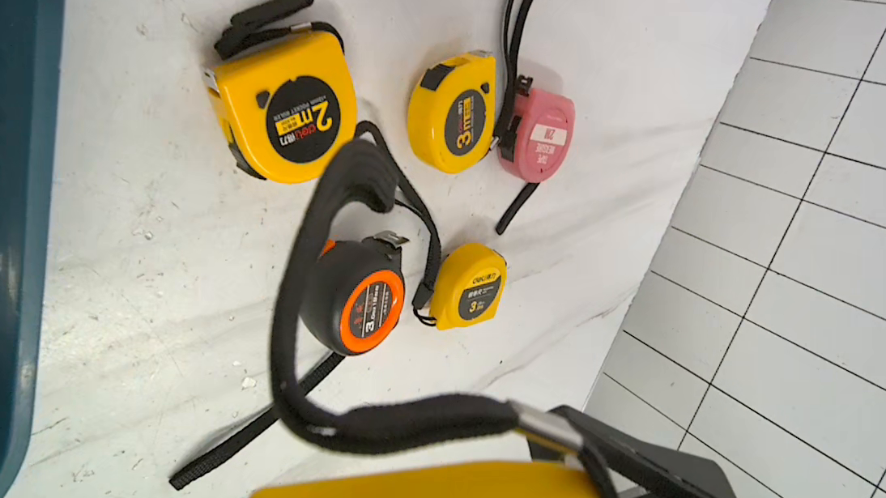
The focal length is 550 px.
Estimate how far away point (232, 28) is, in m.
0.22
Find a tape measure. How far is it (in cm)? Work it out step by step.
Position in the image: (284, 100)
Endpoints: (218, 118), (347, 67)
Apparent size = sqrt((347 - 218)^2 + (118 - 67)^2) = 139 px
Real size ≈ 5.9 cm
Distance = focal length * real size / apparent size = 550 * 5.9 / 139 = 23.3 cm
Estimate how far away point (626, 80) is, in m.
0.45
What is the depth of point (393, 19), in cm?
27.9
